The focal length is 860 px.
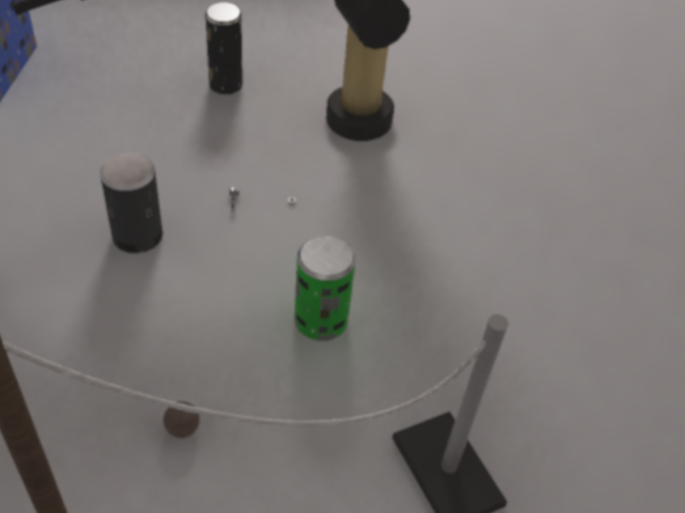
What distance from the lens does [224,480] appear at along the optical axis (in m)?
0.901

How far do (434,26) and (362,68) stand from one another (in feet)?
1.132

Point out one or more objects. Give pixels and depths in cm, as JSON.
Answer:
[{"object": "can", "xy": [224, 49], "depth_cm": 126.1}, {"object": "ball", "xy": [181, 422], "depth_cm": 90.4}]

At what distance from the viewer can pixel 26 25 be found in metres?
1.330

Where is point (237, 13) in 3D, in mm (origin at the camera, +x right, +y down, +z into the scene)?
(-152, -352, 1244)

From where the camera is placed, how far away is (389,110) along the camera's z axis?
1.276 metres

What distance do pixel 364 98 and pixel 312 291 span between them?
0.393 meters

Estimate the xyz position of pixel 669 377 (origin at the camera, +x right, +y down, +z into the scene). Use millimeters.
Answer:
(387, 143, 1034)

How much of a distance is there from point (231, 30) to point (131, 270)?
394 mm

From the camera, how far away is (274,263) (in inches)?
43.60

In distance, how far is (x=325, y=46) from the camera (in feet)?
4.703

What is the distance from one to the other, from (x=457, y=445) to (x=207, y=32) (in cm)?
71.8

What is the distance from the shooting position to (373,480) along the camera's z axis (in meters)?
0.915

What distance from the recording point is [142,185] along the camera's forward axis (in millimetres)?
1018

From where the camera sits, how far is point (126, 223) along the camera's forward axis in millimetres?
1053
